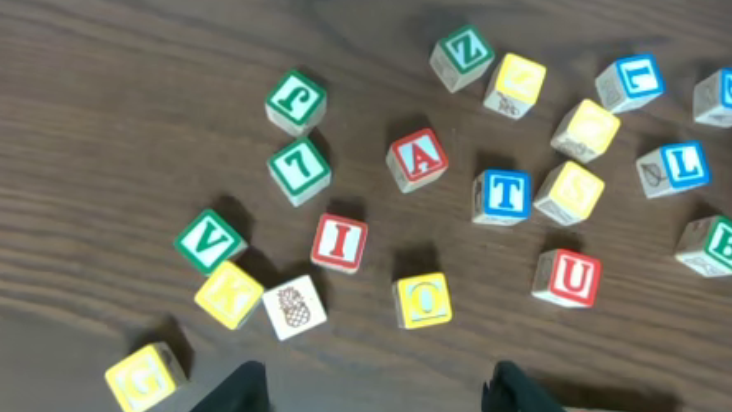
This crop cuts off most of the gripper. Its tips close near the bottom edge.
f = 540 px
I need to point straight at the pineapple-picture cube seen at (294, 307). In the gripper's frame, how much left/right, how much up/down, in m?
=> left 0.046 m, down 0.124 m
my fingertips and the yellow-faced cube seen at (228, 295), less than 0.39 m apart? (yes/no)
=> yes
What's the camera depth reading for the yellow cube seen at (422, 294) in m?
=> 0.329 m
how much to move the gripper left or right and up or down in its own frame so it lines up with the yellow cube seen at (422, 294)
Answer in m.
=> right 0.031 m, down 0.123 m
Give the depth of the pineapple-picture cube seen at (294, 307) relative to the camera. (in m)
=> 0.319 m
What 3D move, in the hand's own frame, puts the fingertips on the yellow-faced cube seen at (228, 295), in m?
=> left 0.085 m, down 0.116 m, forward 0.189 m
